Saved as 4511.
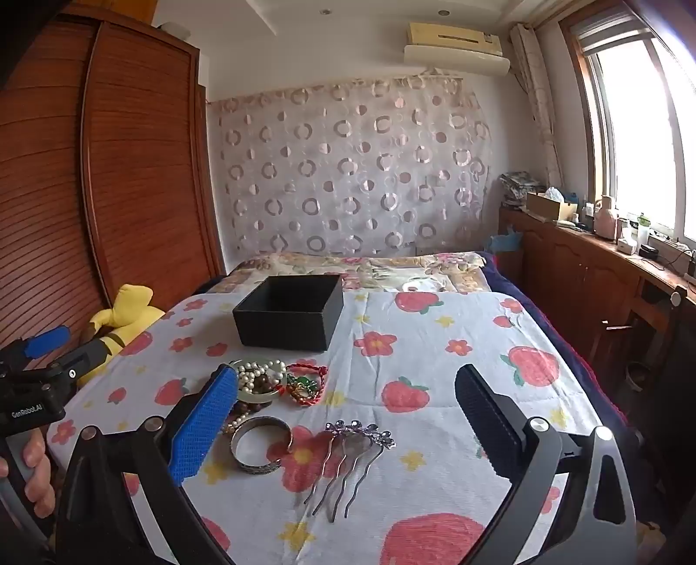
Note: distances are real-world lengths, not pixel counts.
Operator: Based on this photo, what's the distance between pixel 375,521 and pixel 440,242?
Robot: 220 cm
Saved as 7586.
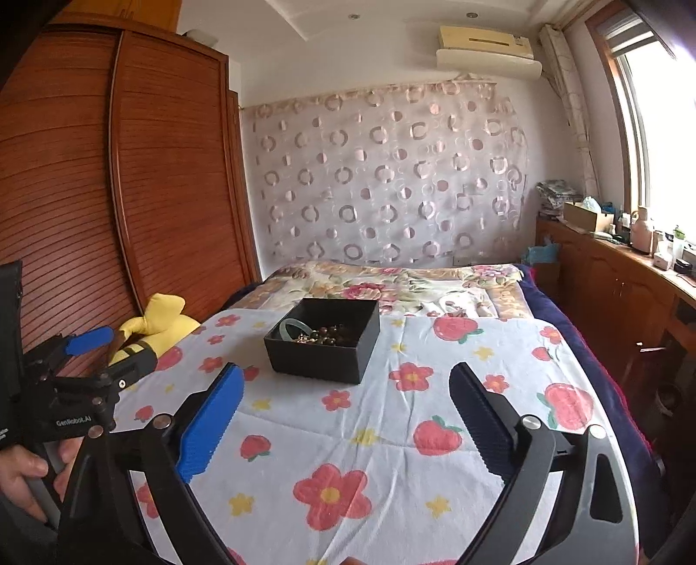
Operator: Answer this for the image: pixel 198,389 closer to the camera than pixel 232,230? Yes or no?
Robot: yes
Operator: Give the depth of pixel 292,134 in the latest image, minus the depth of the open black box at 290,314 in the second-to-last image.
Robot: 162 cm
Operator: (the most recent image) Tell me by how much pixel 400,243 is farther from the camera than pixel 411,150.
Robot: 31 cm
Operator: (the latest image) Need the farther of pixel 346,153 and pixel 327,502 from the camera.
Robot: pixel 346,153
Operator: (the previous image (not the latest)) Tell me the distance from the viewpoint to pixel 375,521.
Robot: 14 cm
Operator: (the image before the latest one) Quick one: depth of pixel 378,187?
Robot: 201 cm
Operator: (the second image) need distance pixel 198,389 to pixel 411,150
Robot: 206 cm
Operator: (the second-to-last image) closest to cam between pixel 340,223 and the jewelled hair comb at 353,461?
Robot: the jewelled hair comb at 353,461
